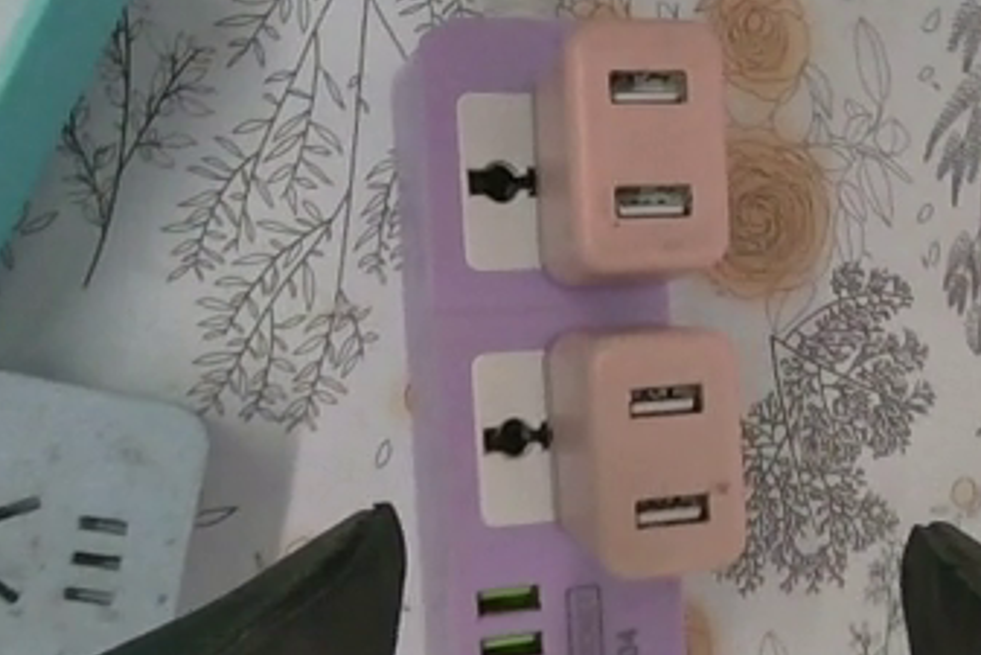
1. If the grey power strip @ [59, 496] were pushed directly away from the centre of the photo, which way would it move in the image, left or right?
Left
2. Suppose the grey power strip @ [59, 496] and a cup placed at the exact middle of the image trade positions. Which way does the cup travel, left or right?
Left
